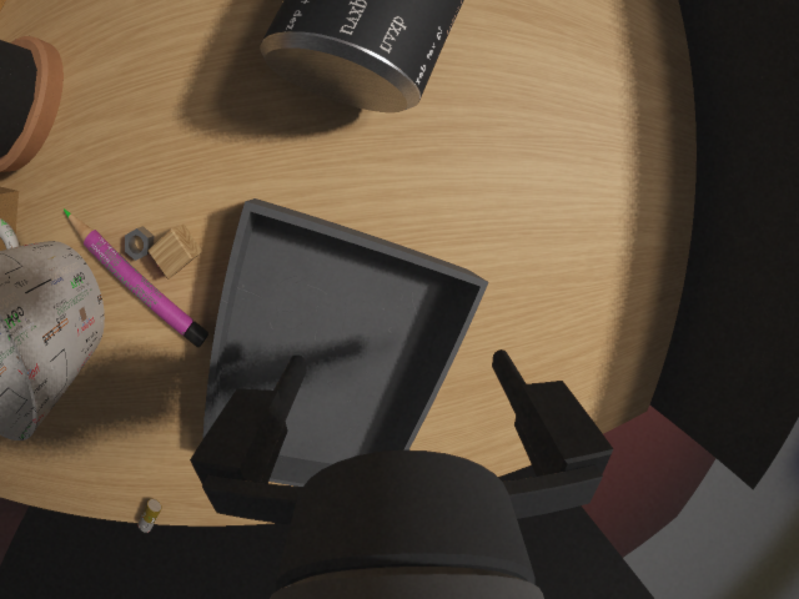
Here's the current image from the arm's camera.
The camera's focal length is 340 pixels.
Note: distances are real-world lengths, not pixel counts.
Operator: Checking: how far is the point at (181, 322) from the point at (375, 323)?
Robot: 115 millimeters
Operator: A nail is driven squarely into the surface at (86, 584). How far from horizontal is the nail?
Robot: 0 deg
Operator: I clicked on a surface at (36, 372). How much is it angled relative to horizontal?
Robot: 90 deg
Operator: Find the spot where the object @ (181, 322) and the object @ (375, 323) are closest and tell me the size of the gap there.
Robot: 8 millimeters
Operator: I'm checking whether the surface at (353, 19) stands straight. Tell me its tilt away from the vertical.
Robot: 88 deg
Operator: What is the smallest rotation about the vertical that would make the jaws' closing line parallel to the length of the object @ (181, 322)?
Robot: 48 deg
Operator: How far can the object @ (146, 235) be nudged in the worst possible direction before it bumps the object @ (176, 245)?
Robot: 5 millimeters
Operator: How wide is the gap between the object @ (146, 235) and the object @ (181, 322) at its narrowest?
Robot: 6 millimeters
